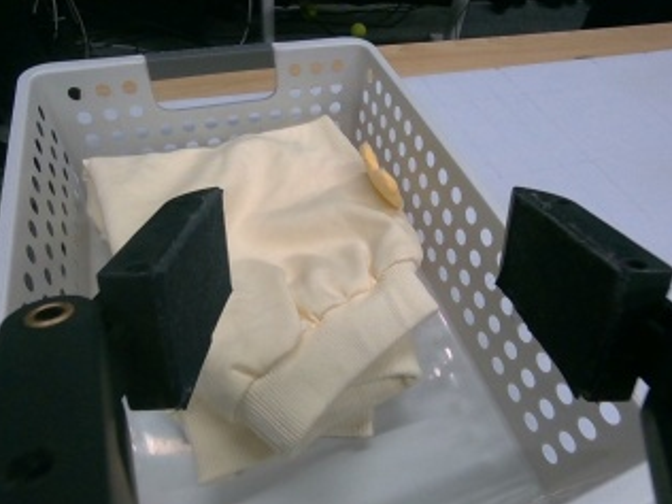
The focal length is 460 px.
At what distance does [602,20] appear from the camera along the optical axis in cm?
136.6

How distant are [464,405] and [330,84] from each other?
22.2 cm

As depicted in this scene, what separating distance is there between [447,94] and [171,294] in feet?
1.335

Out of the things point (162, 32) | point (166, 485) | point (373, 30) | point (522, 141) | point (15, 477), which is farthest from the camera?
point (373, 30)

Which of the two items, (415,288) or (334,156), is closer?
(415,288)

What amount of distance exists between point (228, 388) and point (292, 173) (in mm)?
145

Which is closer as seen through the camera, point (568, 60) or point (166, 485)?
point (166, 485)

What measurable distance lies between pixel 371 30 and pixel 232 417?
1.933m

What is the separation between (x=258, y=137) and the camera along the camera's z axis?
296 mm

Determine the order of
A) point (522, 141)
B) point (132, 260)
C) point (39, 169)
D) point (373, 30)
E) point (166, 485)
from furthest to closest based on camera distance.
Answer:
point (373, 30) → point (522, 141) → point (39, 169) → point (166, 485) → point (132, 260)

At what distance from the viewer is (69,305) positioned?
73 mm

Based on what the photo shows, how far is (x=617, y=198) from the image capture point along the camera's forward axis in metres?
0.353

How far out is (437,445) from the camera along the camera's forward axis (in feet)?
0.726

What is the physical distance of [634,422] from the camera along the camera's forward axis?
0.159 m

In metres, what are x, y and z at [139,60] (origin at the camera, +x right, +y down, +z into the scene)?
(-0.115, -0.112, 0.270)

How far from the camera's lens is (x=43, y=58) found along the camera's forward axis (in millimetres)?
1179

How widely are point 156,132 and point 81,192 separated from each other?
0.060 m

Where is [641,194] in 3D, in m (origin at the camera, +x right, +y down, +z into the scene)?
(0.242, -0.046, 0.360)

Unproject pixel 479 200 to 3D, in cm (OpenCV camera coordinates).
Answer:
(6.9, -2.4, 22.0)

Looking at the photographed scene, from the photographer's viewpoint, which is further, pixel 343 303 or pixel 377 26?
pixel 377 26

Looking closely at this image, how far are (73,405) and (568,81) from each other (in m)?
0.528

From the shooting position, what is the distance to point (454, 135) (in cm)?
39.0

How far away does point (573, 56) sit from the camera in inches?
21.15
